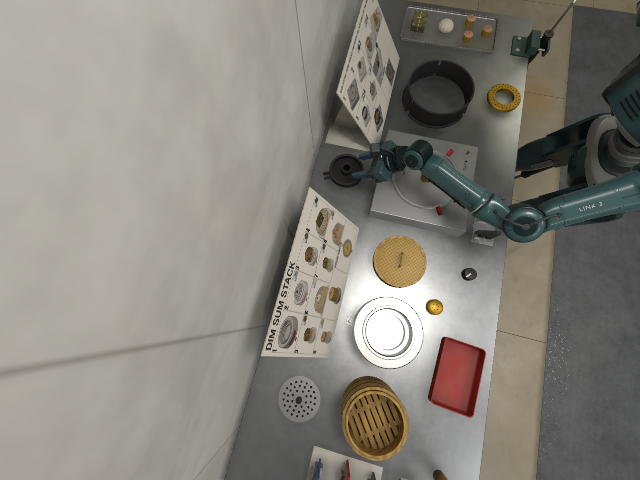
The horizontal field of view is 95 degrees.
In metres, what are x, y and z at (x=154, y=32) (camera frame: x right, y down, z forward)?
(-0.137, -0.171, 0.244)

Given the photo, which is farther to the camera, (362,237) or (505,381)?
(505,381)

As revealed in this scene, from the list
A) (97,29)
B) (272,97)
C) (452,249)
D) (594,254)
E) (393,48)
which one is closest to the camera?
(97,29)

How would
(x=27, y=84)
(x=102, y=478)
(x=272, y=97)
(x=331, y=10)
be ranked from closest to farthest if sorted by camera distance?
(x=27, y=84), (x=102, y=478), (x=272, y=97), (x=331, y=10)

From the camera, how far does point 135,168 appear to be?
258mm

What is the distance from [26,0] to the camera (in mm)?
157

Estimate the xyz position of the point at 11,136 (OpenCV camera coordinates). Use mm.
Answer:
(-172, -58, 165)

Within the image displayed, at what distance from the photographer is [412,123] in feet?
3.556

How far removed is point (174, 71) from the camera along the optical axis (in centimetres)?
27.7

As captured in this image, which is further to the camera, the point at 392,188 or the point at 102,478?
the point at 392,188

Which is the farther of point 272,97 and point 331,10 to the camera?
point 331,10

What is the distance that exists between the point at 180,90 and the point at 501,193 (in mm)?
1038

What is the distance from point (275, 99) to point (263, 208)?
213 mm

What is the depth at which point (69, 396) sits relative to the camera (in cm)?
24.7

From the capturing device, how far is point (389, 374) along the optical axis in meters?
0.884

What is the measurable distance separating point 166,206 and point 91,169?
0.096 m

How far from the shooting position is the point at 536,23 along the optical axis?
2132 mm

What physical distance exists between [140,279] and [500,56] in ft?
4.668

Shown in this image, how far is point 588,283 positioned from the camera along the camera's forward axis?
5.515ft

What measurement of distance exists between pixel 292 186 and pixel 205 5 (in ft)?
1.790

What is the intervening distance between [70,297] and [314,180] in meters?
0.877

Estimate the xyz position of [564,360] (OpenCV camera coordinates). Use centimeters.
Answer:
(131.8, 64.9, 159.1)

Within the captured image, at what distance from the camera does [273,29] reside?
0.467 meters
